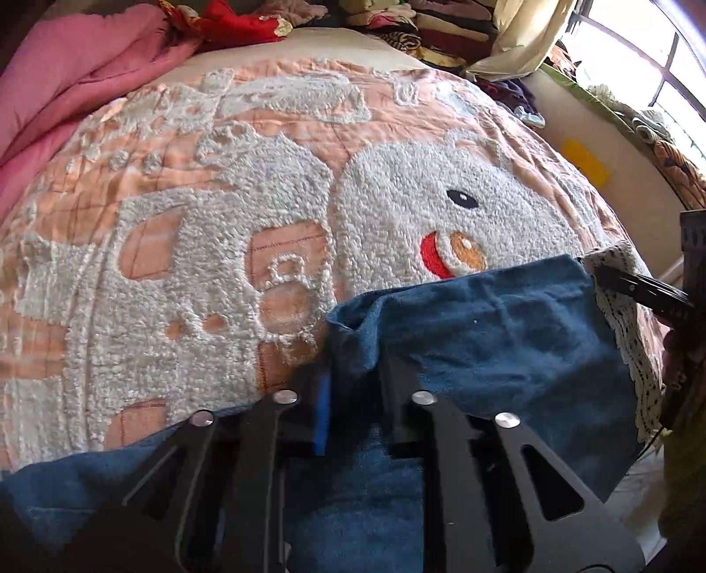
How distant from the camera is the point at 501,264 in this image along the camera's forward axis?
17.3 centimetres

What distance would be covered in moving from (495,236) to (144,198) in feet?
0.891

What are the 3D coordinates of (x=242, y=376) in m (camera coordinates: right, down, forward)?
(-0.050, 0.043, 0.112)

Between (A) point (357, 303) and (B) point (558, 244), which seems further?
(B) point (558, 244)

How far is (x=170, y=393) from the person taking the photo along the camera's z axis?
0.323 feet

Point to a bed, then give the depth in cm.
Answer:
(274,102), 24.3 cm

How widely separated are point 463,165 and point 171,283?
0.274 m

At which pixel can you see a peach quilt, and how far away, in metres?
[176,246], 0.139 metres

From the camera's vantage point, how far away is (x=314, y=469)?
0.294 feet

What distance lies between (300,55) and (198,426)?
0.721 meters

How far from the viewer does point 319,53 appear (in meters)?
0.507

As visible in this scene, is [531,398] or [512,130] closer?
[531,398]

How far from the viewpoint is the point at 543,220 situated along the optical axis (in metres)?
0.220

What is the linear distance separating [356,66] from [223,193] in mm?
433

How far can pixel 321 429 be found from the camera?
0.069 metres

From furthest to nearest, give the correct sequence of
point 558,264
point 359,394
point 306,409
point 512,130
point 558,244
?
point 512,130 > point 558,244 > point 558,264 > point 359,394 > point 306,409

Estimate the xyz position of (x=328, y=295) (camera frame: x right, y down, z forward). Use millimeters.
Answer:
(-12, 8, 141)

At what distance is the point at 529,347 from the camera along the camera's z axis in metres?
0.125

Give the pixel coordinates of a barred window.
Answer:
(662,57)

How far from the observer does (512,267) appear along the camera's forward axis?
15.8 centimetres
